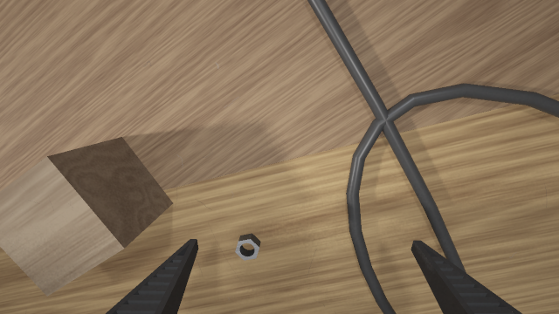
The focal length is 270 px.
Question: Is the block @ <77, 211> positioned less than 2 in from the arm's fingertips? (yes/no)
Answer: no

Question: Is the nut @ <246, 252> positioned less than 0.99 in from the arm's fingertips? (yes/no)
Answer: no

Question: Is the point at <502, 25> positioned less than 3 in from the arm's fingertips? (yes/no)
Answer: no

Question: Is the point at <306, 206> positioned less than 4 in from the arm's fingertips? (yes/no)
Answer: yes

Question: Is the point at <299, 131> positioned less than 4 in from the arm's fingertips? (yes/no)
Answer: yes

